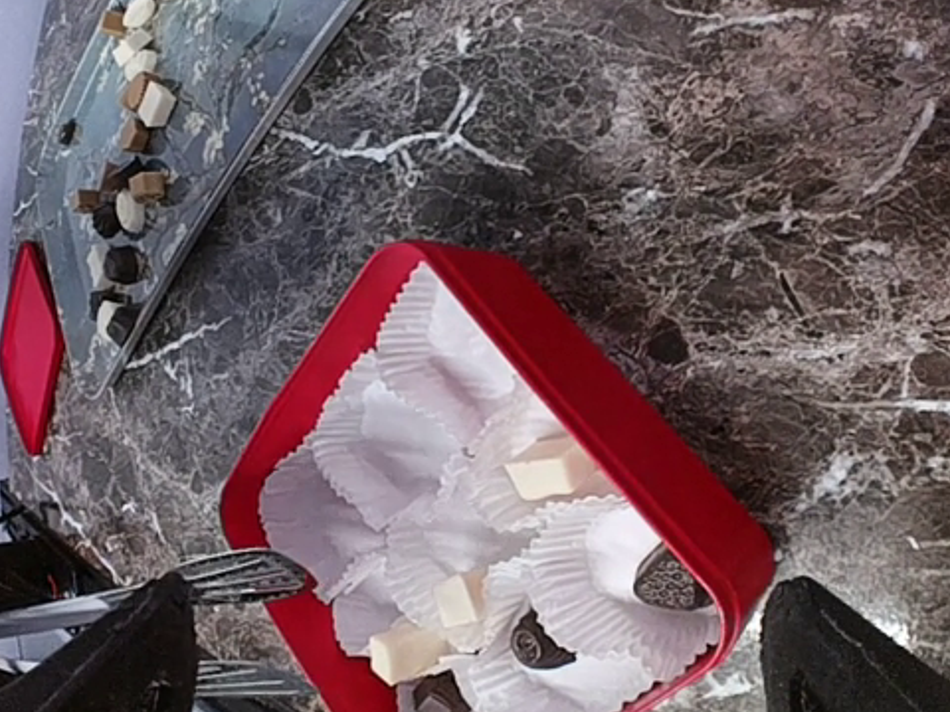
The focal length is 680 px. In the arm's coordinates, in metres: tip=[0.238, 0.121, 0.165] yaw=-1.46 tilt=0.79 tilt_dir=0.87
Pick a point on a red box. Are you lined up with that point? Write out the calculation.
Red box: at (664, 479)
Going straight down, the gripper lands at: (734, 465)
Offset right in the picture ≈ -0.013 m
Offset up in the picture ≈ 0.001 m
Picture right, in the arm's axes = (cos(yaw), sin(yaw)) = (cos(-1.46), sin(-1.46)) = (0.111, -0.994)
Picture up, in the arm's axes = (-sin(yaw), cos(yaw)) = (0.994, 0.111)
Move = offset right × picture right + offset up × picture up = -0.013 × (0.111, -0.994) + 0.001 × (0.994, 0.111) = (0.000, 0.013) m
Goal = tip + move = (0.238, 0.121) + (0.000, 0.013) = (0.238, 0.134) m
Distance to move = √(0.000² + 0.013²) = 0.013 m
Lined up (within 0.02 m)? 0.013 < 0.02, so yes
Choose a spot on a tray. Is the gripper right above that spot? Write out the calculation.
Tray: at (242, 36)
Going straight down, the gripper lands at: (734, 465)
Offset right in the picture ≈ -0.291 m
Offset up in the picture ≈ 0.244 m
Picture right, in the arm's axes = (cos(yaw), sin(yaw)) = (cos(-1.46), sin(-1.46)) = (0.111, -0.994)
Picture up, in the arm's axes = (-sin(yaw), cos(yaw)) = (0.994, 0.111)
Move = offset right × picture right + offset up × picture up = -0.291 × (0.111, -0.994) + 0.244 × (0.994, 0.111) = (0.210, 0.316) m
Goal = tip + move = (0.238, 0.121) + (0.210, 0.316) = (0.448, 0.437) m
Distance to move = √(0.210² + 0.316²) = 0.379 m
Lined up (within 0.02 m)? 0.379 ≥ 0.02, so no
